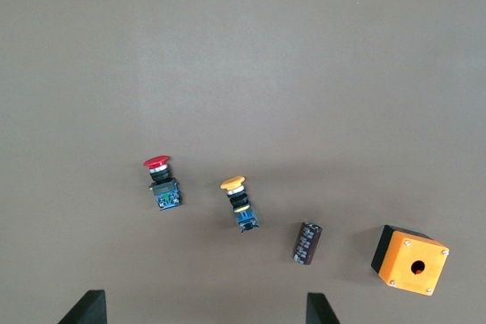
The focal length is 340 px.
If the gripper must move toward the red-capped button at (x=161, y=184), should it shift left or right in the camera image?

Left

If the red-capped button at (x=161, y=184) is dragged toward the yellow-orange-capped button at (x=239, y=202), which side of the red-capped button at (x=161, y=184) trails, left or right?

Left

